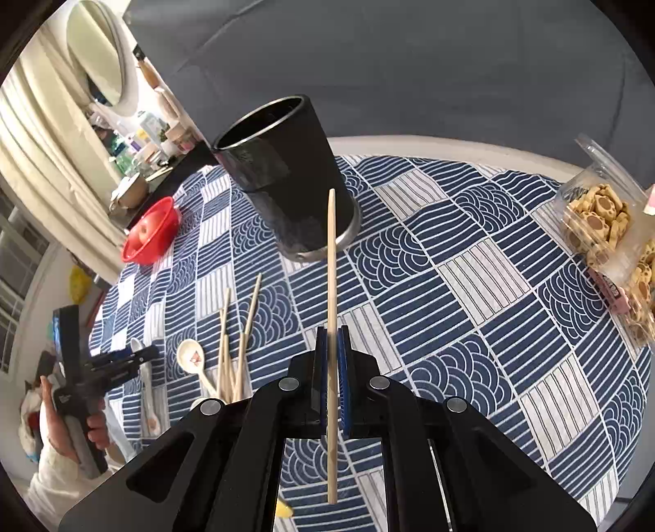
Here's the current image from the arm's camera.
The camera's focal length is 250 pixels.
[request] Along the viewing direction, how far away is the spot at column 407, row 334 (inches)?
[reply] It's roughly 8.2 in from the lens.
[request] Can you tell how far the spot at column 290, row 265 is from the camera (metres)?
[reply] It's roughly 0.301 m from the lens.
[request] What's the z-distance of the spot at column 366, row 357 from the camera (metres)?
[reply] I'd say 0.099 m.
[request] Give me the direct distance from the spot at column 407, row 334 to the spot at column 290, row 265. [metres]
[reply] The distance is about 0.160 m.
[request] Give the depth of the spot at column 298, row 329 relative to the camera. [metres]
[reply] Close to 0.250 m.
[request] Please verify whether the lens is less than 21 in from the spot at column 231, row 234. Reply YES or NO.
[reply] YES.
